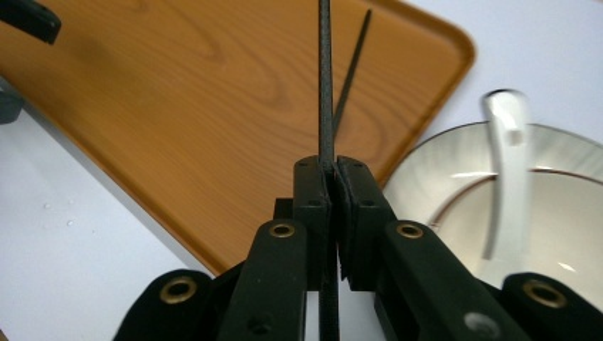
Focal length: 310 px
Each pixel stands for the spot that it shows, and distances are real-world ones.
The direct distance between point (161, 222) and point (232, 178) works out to 5.1 cm.
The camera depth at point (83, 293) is 17.7 cm.
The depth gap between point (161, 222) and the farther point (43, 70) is 6.8 cm.
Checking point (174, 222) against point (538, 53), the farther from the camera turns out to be point (538, 53).
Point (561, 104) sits 23.5 cm from the camera.
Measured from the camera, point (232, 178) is 20.6 cm away.
